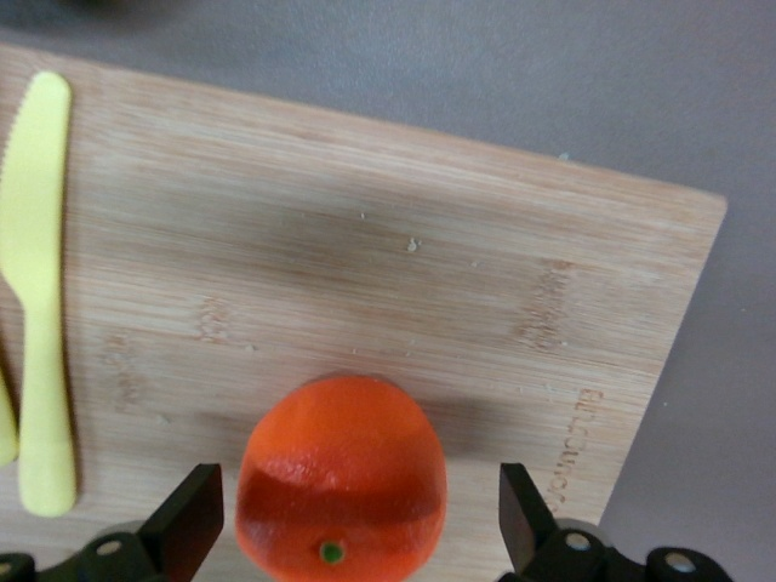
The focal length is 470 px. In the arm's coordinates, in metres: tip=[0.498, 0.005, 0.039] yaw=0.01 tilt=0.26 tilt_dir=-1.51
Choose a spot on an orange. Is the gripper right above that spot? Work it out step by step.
Orange: at (343, 485)
Where the gripper would land: (362, 473)
Error right in the image ≈ -0.004 m
Error up in the image ≈ 0.015 m, ignoring height (the point only appears below the landing spot because of the viewpoint)
Image right, in the arm's axes = (cos(yaw), sin(yaw)) = (cos(0.01), sin(0.01)) = (1.000, 0.010)
Image up, in the arm's axes = (-sin(yaw), cos(yaw)) = (-0.010, 1.000)
Move = error right × image right + error up × image up = -0.004 × (1.000, 0.010) + 0.015 × (-0.010, 1.000) = (-0.004, 0.015) m
Target = tip + move = (0.498, 0.005) + (-0.004, 0.015) = (0.494, 0.020) m
Length of the move = √((-0.004)² + 0.015²) = 0.016 m
Lined up (within 0.02 m)? 0.016 < 0.02, so yes
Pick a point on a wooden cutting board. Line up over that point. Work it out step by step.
Wooden cutting board: at (262, 245)
Where the gripper would land: (362, 473)
Error right in the image ≈ -0.033 m
Error up in the image ≈ 0.075 m
Image right, in the arm's axes = (cos(yaw), sin(yaw)) = (cos(0.01), sin(0.01)) = (1.000, 0.010)
Image up, in the arm's axes = (-sin(yaw), cos(yaw)) = (-0.010, 1.000)
Move = error right × image right + error up × image up = -0.033 × (1.000, 0.010) + 0.075 × (-0.010, 1.000) = (-0.034, 0.075) m
Target = tip + move = (0.498, 0.005) + (-0.034, 0.075) = (0.464, 0.080) m
Length of the move = √((-0.034)² + 0.075²) = 0.082 m
Lined up before the move (within 0.02 m)? 0.082 ≥ 0.02, so no
